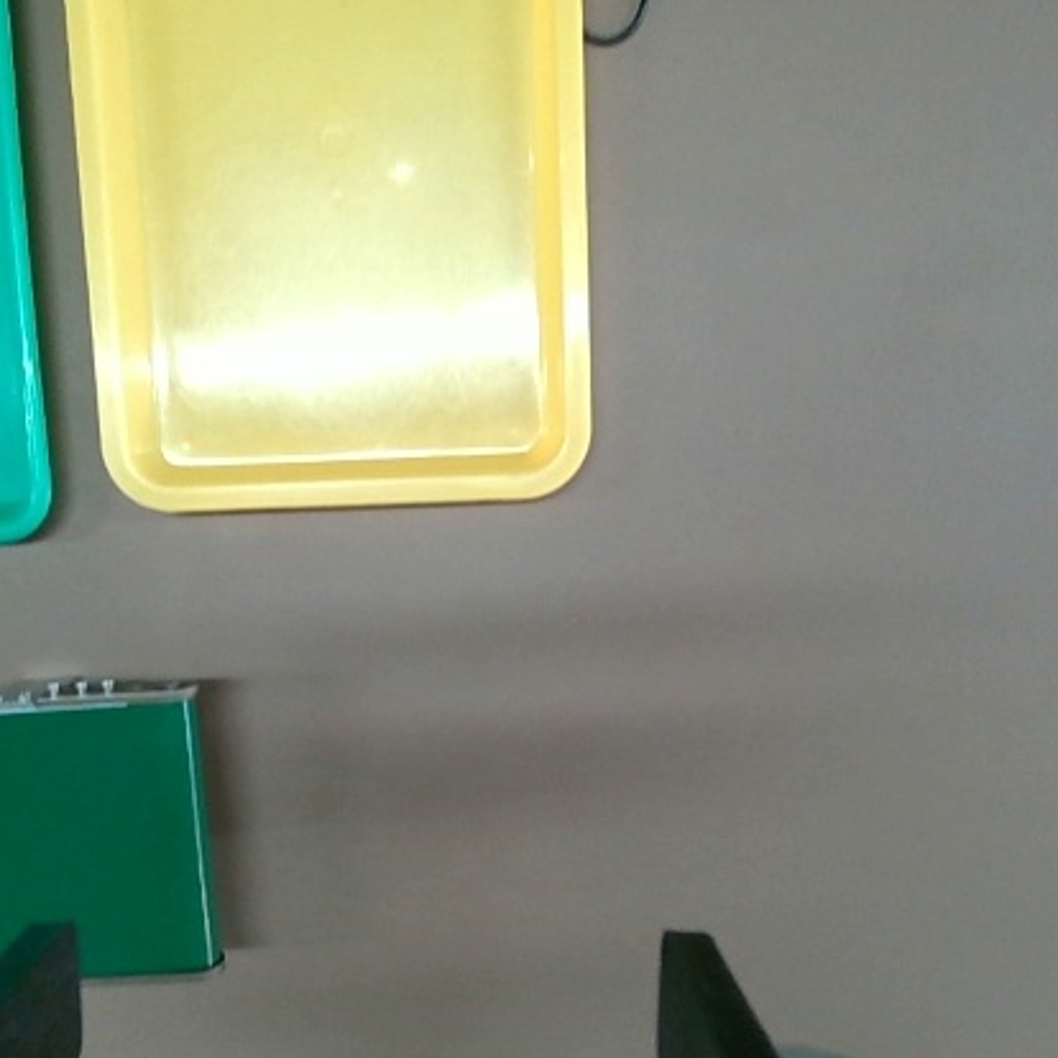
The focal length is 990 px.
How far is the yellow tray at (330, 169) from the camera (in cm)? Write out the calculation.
Actual size ≈ 26.1 cm
Opposite edges: (88, 245), (583, 234)
Size in pixels = sqrt((583 - 88)^2 + (245 - 234)^2) = 495 px
Distance from the camera = focal length * actual size / size in pixels = 990 * 26.1 / 495 = 52.2 cm
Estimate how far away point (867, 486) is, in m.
0.559
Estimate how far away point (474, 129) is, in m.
0.533
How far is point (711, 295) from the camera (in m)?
0.545
